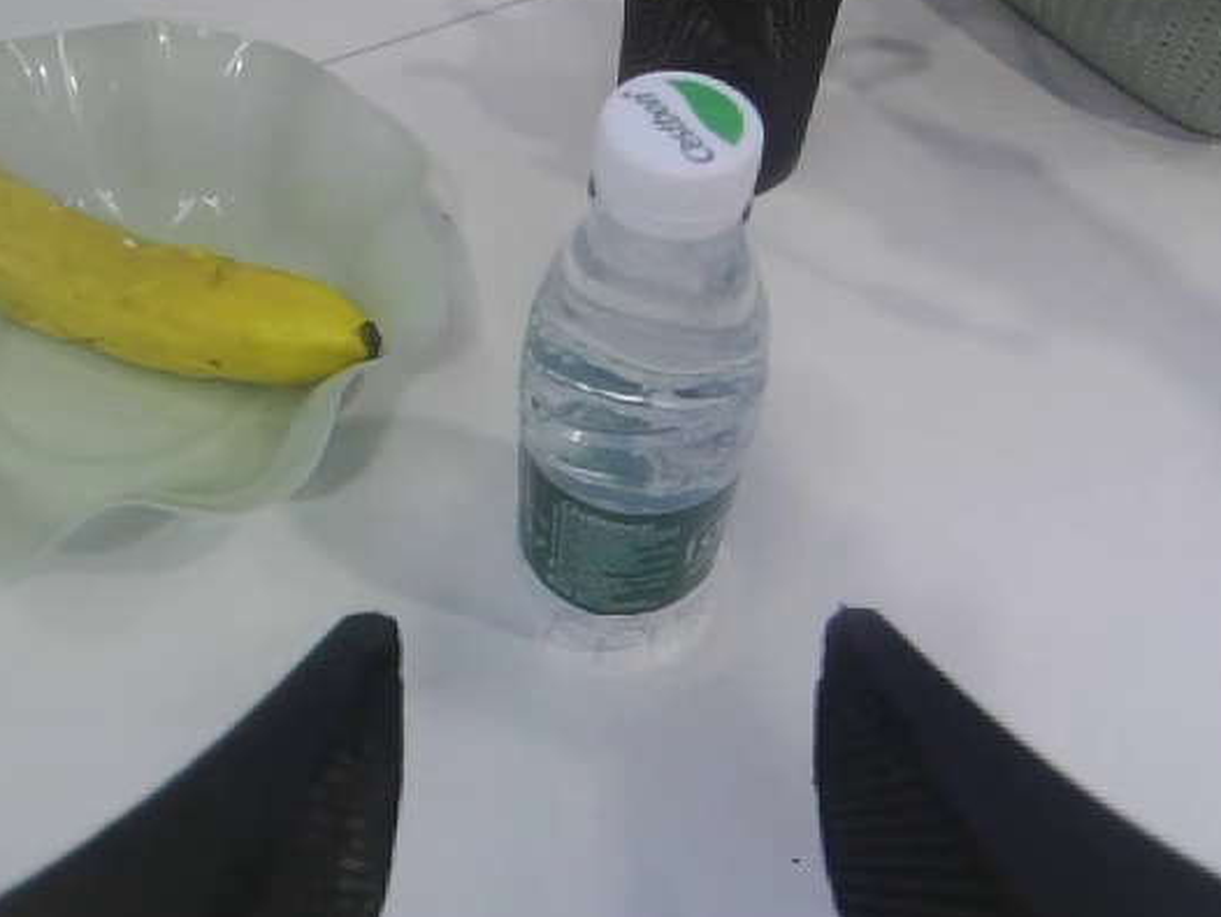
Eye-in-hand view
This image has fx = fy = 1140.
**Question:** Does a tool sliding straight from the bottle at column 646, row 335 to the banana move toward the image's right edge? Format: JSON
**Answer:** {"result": "no"}

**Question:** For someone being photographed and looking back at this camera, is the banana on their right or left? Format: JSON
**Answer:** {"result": "right"}

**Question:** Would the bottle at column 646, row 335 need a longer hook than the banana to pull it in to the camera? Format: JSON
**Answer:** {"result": "no"}

